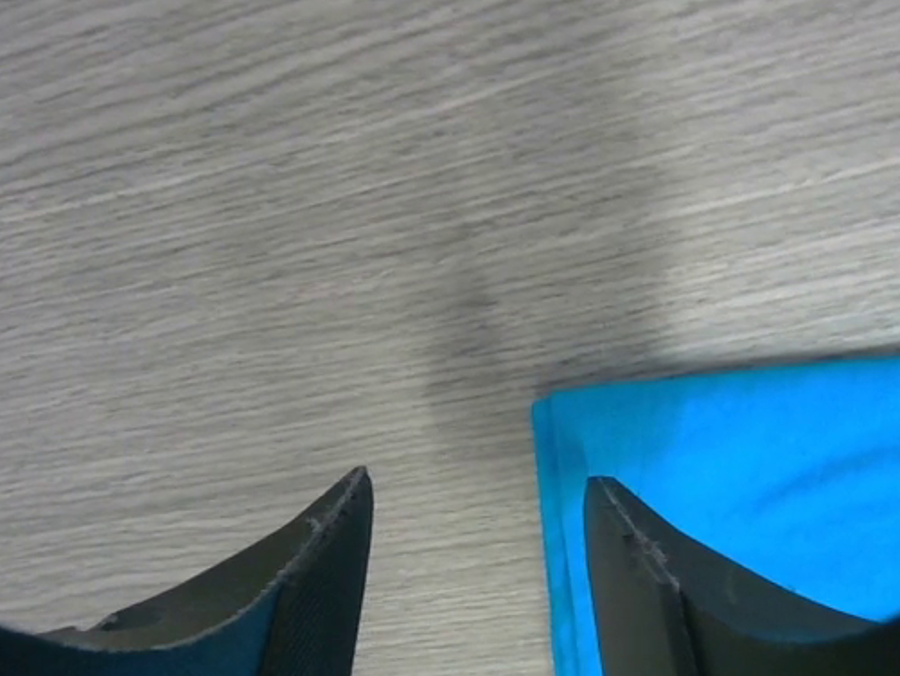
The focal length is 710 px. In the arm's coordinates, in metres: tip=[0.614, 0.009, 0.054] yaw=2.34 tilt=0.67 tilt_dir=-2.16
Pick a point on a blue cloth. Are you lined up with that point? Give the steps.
Blue cloth: at (875, 484)
Spot straight below the gripper: (504, 443)
Gap right in the picture ≈ 0.088 m
Gap up in the picture ≈ -0.004 m
Picture right, in the arm's axes = (cos(yaw), sin(yaw)) = (cos(2.34), sin(2.34)) = (-0.696, 0.718)
Picture up, in the arm's axes = (-sin(yaw), cos(yaw)) = (-0.718, -0.696)
Move = gap right × picture right + gap up × picture up = 0.088 × (-0.696, 0.718) + (-0.004) × (-0.718, -0.696) = (-0.058, 0.066) m
Goal = tip + move = (0.614, 0.009) + (-0.058, 0.066) = (0.556, 0.075) m
Distance to move = √((-0.058)² + 0.066²) = 0.088 m
Lined up (within 0.02 m)? 0.088 ≥ 0.02, so no
